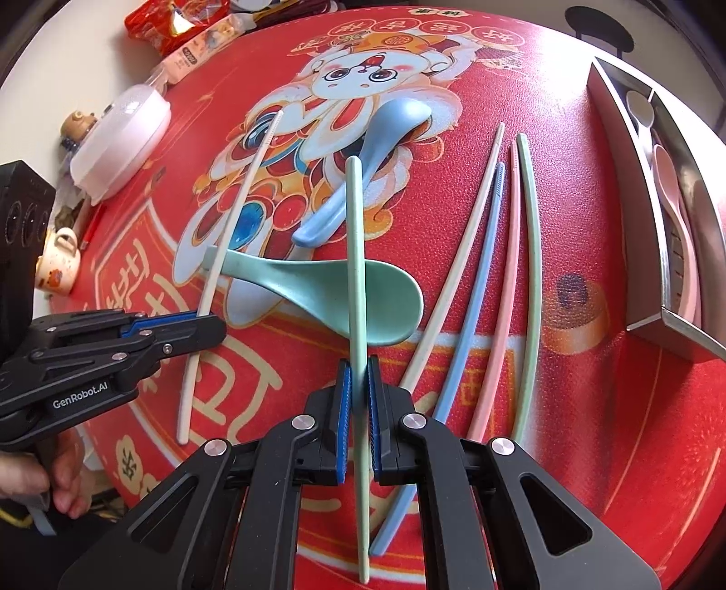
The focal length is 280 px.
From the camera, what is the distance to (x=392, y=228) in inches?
5.84

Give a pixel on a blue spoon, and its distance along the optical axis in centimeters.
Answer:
[376,150], 15.6 centimeters

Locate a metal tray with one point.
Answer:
(681,327)

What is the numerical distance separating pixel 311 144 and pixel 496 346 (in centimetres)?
18.5

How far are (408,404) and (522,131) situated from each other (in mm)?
194

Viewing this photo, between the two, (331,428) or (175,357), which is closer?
(331,428)

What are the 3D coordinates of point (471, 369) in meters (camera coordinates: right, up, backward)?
(0.051, -0.031, -0.117)

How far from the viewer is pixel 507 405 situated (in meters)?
0.11

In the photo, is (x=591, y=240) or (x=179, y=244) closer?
(x=591, y=240)

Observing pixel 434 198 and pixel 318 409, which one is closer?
pixel 318 409

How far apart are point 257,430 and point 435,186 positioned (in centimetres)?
17.0

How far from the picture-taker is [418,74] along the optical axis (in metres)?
0.19

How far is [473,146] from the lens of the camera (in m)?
0.15

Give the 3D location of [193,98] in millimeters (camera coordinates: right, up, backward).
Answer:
(-282, 348, -323)

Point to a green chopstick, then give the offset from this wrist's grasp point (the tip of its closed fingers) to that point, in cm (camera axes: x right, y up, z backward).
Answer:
(354, 236), offset (-0.2, 6.2, 2.2)

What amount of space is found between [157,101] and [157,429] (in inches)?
17.21

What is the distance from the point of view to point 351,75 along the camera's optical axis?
0.21m

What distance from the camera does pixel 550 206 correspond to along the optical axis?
0.13 m

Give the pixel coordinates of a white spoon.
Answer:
(640, 108)

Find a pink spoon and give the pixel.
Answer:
[676, 218]

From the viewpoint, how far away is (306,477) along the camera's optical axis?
66mm

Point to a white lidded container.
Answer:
(122, 140)

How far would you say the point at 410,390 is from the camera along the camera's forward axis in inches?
4.67
